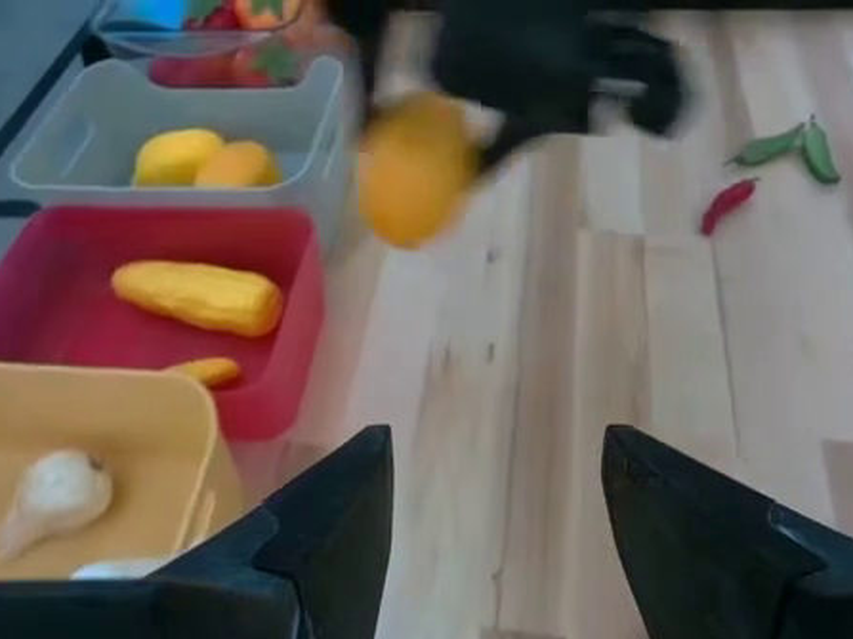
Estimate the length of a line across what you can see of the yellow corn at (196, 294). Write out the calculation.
Real size ≈ 3.7 cm
Opposite edges: (191, 322), (203, 264)
Size in pixels = √((203 - 191)² + (322 - 264)²) = 59 px
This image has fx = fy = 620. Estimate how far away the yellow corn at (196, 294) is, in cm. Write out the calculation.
Distance from the camera = focal length × real size / size in pixels = 620 × 3.7 / 59 = 38.9 cm
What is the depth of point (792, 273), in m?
0.393
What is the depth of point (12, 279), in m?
0.364
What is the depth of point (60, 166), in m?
0.419
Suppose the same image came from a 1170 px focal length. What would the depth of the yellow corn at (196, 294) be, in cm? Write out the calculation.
Distance from the camera = focal length × real size / size in pixels = 1170 × 3.7 / 59 = 73.4 cm
